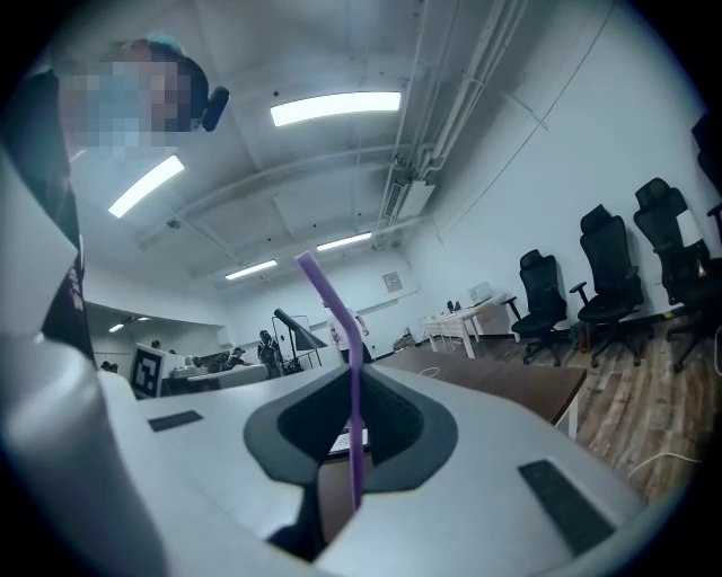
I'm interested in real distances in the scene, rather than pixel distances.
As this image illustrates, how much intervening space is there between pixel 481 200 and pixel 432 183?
3.021ft

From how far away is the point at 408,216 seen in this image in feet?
12.856

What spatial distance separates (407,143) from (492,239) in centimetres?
197.6

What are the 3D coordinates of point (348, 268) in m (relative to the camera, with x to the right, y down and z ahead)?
(-0.357, -0.425, 4.708)

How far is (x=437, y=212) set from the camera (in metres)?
3.014

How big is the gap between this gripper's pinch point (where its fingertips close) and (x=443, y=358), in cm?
89.6

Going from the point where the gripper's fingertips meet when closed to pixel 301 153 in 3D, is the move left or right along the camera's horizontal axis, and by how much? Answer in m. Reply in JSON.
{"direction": "left", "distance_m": 0.847}

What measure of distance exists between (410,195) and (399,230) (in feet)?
5.825

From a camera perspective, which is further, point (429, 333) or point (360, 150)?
point (429, 333)

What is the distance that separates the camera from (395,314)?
14.606 ft

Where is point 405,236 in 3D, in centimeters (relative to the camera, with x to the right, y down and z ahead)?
(123.1, -132.3, 452.5)

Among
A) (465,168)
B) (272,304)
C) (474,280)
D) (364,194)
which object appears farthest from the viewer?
(272,304)

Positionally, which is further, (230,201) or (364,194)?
(364,194)

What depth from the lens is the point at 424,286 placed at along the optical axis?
14.072 ft

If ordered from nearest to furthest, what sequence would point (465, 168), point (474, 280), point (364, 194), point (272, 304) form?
point (465, 168)
point (474, 280)
point (364, 194)
point (272, 304)

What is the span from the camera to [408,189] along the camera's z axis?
2.597 metres

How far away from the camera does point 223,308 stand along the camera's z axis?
408.1 cm

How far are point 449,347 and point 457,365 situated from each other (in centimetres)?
277.9

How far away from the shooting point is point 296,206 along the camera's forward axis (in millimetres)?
2891

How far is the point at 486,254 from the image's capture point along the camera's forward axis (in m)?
2.195

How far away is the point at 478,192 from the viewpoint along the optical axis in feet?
6.430

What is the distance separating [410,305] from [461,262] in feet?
6.789

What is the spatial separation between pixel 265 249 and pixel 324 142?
256.7cm

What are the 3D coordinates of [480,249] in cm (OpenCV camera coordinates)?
(183.7, -53.1, 229.5)

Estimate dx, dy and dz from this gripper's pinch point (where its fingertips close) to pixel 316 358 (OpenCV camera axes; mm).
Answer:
(-1120, 1852, 3943)

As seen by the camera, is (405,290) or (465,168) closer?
(465,168)

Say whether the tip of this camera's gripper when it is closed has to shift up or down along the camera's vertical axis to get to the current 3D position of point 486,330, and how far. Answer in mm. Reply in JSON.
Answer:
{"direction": "down", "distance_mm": 779}
